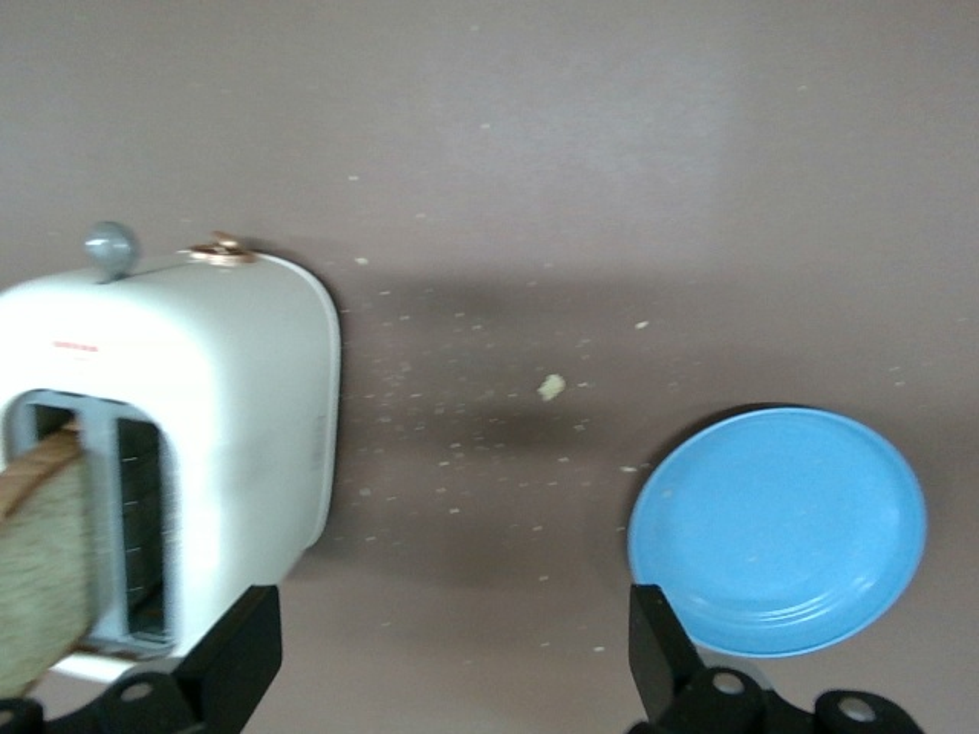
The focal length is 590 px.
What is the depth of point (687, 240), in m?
0.385
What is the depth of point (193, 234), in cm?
41.1
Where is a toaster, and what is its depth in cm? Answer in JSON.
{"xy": [191, 360], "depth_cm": 26.6}
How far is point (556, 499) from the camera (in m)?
0.444
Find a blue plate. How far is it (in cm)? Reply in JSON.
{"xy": [776, 528], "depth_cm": 42.9}
